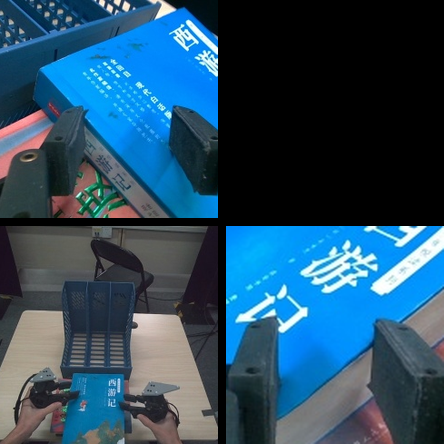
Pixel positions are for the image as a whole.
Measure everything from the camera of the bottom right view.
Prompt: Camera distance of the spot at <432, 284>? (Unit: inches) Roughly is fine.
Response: approx. 4 in

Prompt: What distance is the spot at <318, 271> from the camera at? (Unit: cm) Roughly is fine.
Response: approx. 12 cm

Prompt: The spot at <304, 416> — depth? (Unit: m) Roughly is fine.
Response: approx. 0.09 m

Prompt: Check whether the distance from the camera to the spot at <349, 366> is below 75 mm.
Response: no

